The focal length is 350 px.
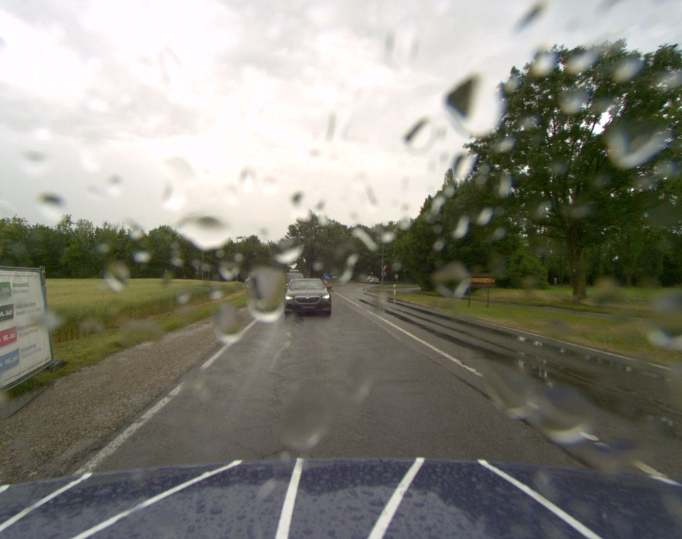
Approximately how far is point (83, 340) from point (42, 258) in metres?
82.6

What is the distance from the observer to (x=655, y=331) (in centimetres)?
1232

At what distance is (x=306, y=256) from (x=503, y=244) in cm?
3328

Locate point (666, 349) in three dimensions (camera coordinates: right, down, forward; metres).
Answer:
(7.88, 1.99, 9.68)

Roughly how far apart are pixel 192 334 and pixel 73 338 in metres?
3.35

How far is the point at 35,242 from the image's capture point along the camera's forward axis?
234 feet

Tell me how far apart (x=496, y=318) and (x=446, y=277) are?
19.1 metres

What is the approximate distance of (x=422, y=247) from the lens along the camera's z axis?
34025 millimetres

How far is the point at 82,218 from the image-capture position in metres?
73.2

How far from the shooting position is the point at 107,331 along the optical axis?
1121 cm

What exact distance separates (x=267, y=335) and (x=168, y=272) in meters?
70.0

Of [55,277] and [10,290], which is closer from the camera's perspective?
[10,290]

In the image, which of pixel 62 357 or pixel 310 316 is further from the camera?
pixel 310 316

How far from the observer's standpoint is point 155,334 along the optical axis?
1003 cm

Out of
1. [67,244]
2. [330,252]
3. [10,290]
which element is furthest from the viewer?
[67,244]

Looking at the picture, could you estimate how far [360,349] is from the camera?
26.6 ft

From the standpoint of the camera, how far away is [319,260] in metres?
58.4

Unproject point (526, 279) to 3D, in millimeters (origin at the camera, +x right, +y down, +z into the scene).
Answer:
(30760, 1816, 64352)

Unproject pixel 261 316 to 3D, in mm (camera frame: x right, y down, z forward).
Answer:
(-3448, 1987, 14698)

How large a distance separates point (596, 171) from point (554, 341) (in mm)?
15252

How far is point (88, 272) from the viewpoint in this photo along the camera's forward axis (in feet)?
226

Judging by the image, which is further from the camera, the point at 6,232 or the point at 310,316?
the point at 6,232

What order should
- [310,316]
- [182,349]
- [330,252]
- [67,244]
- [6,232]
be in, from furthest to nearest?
[67,244] > [6,232] > [330,252] > [310,316] > [182,349]
